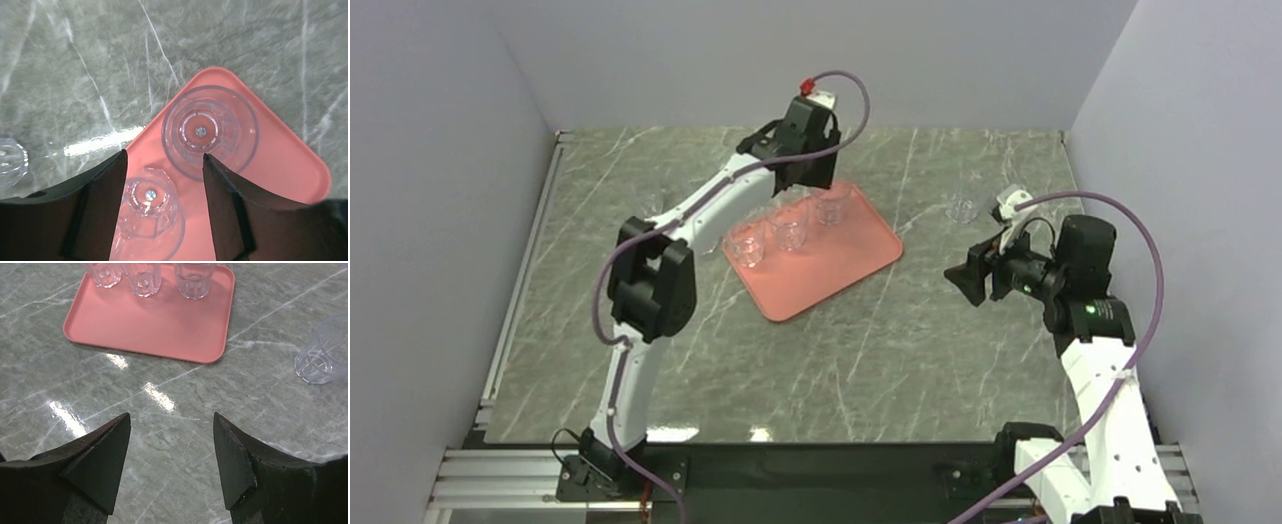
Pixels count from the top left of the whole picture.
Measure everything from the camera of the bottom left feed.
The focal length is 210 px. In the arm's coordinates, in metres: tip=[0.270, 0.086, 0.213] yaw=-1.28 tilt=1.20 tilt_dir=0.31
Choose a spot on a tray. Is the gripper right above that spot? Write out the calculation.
Tray: pixel (147, 323)
Going straight down, the gripper lands at: (181, 444)
Error right in the image ~ -0.064 m
Error up in the image ~ 0.225 m
Image right, in the arm's axes = (cos(yaw), sin(yaw)) = (cos(-1.28), sin(-1.28)) = (0.287, -0.958)
Image up, in the arm's axes = (-sin(yaw), cos(yaw)) = (0.958, 0.287)
Move = error right * image right + error up * image up = -0.064 * (0.287, -0.958) + 0.225 * (0.958, 0.287) = (0.197, 0.126) m
New position = tip + move = (0.270, 0.086) + (0.197, 0.126) = (0.467, 0.212) m
Length of the move = sqrt(0.197**2 + 0.126**2) = 0.234 m
Lined up (within 0.02 m)? 0.234 >= 0.02, so no
